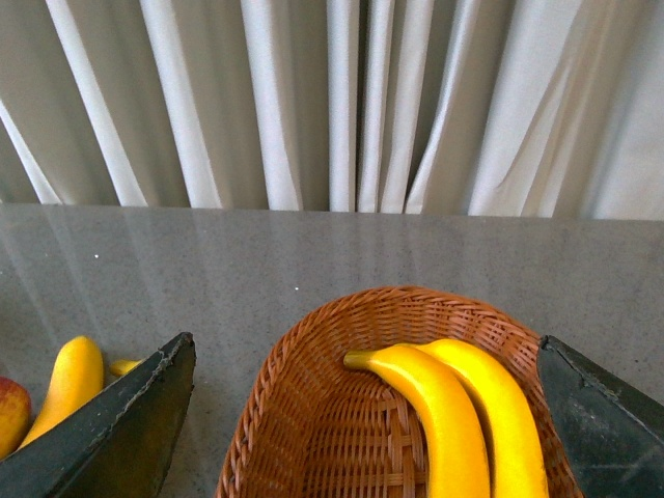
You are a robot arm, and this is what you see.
(1) Compared with the surface at <89, 182>, is the surface at <598, 464> closer to the camera? True or false?
Solution: True.
(2) What's the straight distance from the surface at <102, 226> over to the surface at <226, 19>? Roughly is fine.
Solution: 364 millimeters.
(3) Relative to the camera, is the surface at <77, 420> farther off than the surface at <102, 226>? True or false?
Solution: False.
(4) Which of the surface at <576, 278> and the surface at <431, 387> is at the greater distance from the camera?
Solution: The surface at <576, 278>.
